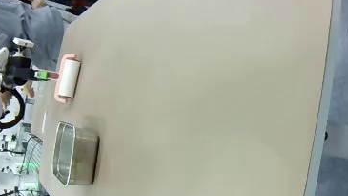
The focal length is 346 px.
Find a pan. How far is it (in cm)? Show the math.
Location: (74, 151)
Endpoints: (72, 186), (79, 127)
Size in pixels = √((79 − 72)² + (186 − 127)²) = 59 px
Actual size ≈ 11.7 cm
Depth = focal length × actual size / size in pixels = 346 × 11.7 / 59 = 68.6 cm
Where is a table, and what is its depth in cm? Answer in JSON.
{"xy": [225, 71], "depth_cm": 38.8}
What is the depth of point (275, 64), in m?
0.328
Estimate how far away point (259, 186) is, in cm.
32.1
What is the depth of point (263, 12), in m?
0.350
